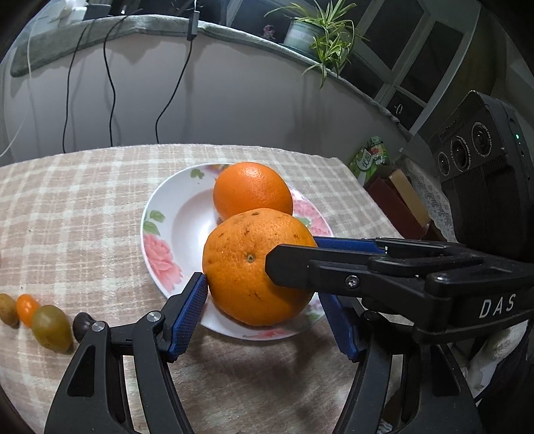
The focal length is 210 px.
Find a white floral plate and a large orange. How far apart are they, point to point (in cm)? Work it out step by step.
White floral plate: pixel (180, 216), depth ≈ 17.0 cm
Large orange: pixel (236, 247), depth ≈ 10.9 cm
Gap across the image ≈ 6.1 cm
Depth gap = 17.0 − 10.9 = 6.1 cm
Total distance = √(gap across the image² + depth gap²) = √(6.1² + 6.1²) = 8.6 cm
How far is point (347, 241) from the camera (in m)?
0.133
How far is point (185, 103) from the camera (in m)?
0.373
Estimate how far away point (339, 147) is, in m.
0.714
